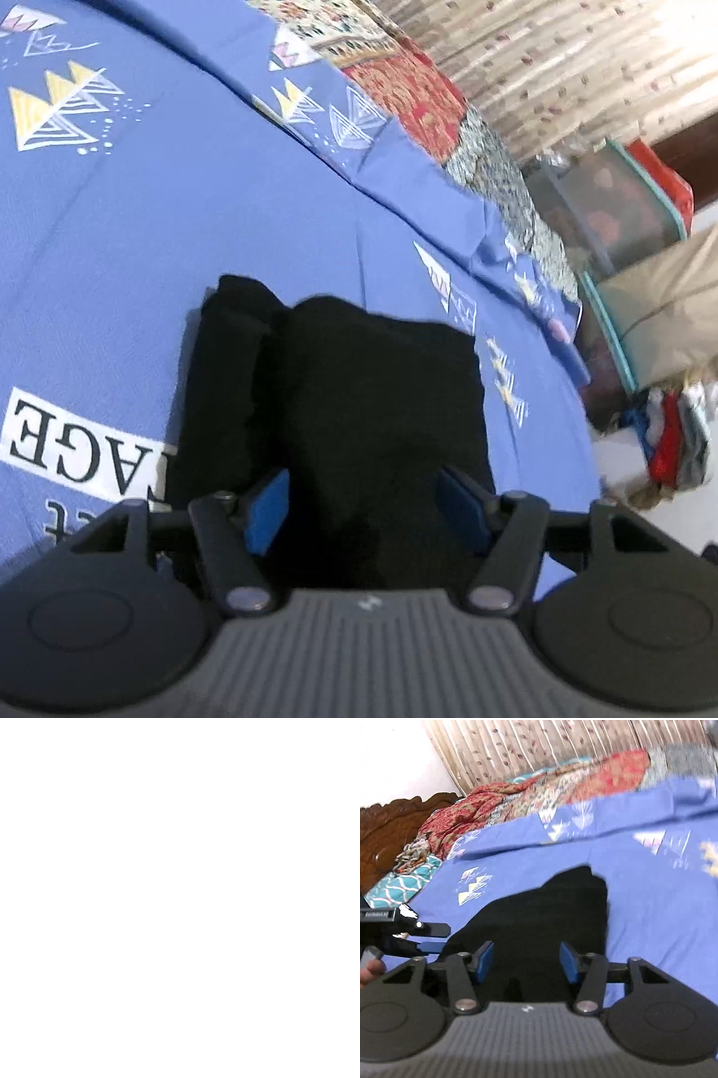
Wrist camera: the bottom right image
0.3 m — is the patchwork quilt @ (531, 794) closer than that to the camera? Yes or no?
No.
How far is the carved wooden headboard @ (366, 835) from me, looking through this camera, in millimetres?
Approximately 882 mm.
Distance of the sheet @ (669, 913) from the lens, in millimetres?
Looks like 233 mm.
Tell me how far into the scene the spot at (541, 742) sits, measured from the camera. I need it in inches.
It's roughly 42.5 in from the lens.
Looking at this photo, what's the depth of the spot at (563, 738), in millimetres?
Looks like 1023 mm.
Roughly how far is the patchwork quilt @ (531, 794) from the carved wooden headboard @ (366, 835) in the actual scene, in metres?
About 1.019 m, straight-line.
